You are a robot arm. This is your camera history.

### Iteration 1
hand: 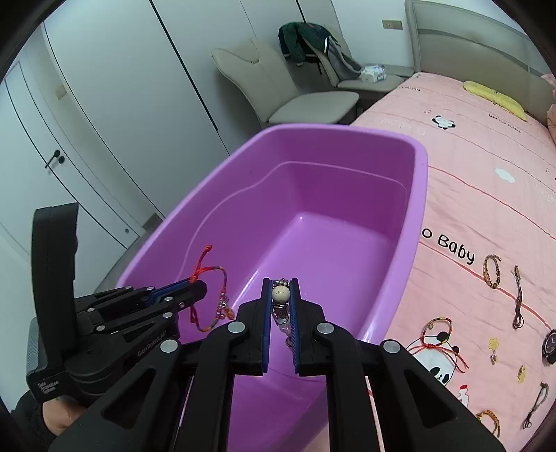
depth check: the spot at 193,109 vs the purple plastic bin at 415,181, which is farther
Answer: spot at 193,109
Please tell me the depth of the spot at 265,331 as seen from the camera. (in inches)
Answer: 3.2
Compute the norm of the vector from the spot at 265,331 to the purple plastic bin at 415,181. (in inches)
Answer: 7.0

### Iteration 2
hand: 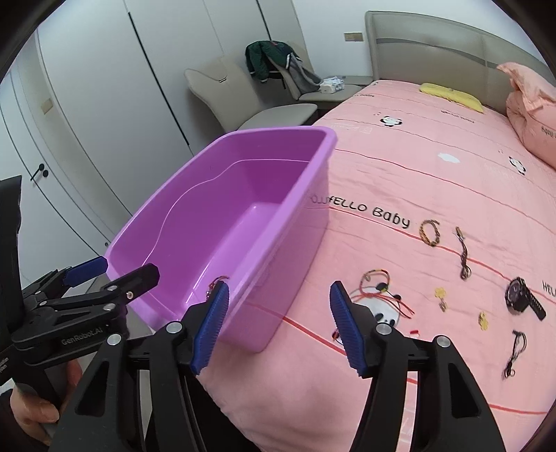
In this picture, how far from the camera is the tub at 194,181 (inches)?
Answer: 14.7

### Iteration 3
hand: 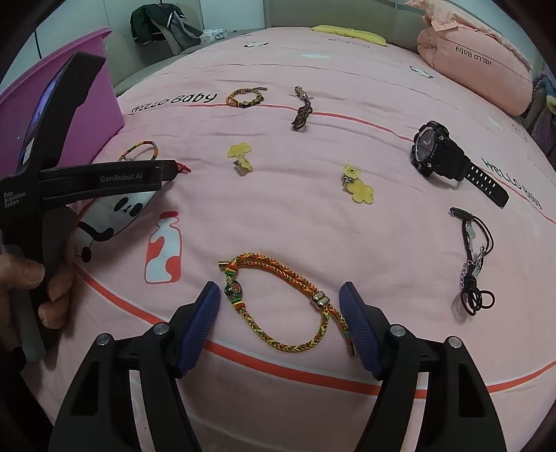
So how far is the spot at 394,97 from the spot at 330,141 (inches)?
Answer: 8.6
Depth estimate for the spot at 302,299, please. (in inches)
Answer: 4.2
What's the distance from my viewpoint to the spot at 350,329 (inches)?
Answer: 3.6
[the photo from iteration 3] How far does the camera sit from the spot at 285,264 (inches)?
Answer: 4.6
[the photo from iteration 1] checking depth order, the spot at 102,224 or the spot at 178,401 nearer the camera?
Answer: spot at 178,401

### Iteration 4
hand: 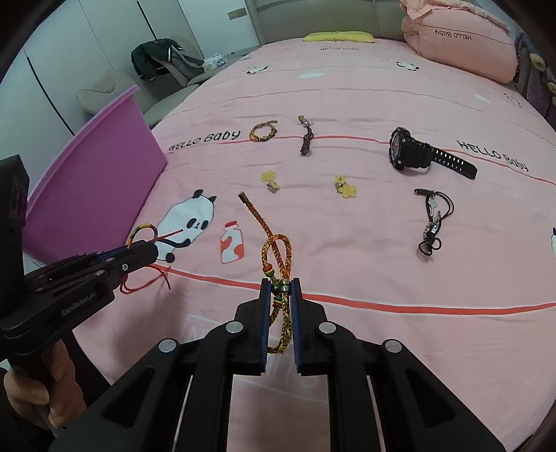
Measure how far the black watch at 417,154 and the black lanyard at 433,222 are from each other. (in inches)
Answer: 3.6
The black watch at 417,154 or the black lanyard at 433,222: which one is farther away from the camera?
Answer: black watch
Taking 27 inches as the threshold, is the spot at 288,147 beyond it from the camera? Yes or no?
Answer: no

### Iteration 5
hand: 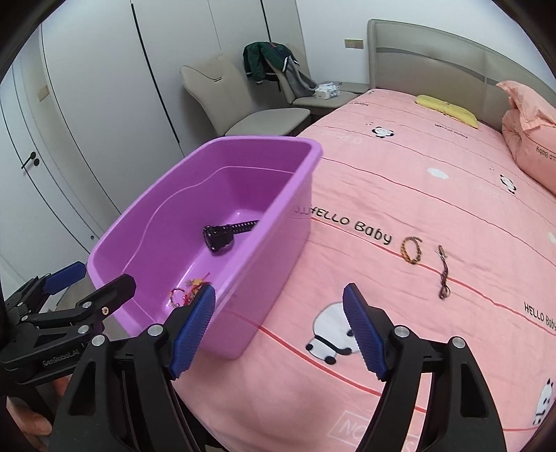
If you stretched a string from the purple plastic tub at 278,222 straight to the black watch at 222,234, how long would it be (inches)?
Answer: 8.9
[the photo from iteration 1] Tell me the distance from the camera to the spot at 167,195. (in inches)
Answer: 39.5
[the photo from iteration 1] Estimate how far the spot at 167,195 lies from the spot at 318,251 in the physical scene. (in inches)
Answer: 37.4
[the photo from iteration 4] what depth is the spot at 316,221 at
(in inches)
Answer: 8.6
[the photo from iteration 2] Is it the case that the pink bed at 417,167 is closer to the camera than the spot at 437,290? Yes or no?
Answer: no
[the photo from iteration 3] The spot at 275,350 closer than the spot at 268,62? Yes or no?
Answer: yes
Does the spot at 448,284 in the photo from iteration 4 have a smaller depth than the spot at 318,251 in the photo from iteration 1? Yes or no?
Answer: yes
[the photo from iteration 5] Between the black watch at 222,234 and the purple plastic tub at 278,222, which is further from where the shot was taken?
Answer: black watch
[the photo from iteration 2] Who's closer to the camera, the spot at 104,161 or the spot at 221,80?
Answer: spot at 104,161
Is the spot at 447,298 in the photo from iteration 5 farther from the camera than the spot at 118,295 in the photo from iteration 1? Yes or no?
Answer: yes
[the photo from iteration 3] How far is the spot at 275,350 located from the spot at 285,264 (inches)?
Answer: 1.8
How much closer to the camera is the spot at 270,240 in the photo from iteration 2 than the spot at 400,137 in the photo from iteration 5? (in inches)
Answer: 19.7
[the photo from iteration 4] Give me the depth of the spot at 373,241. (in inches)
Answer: 7.5
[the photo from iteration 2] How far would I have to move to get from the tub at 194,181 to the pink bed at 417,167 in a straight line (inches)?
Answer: 21.9
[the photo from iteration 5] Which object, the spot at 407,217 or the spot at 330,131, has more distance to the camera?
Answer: spot at 330,131
